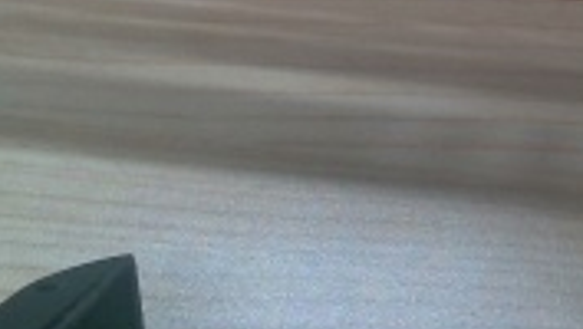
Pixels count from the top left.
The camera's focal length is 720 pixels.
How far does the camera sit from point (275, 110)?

13.8cm

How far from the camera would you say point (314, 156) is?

13.2cm

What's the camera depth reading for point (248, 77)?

14.4cm

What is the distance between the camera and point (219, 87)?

14.4cm

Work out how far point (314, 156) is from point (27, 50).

6.4cm

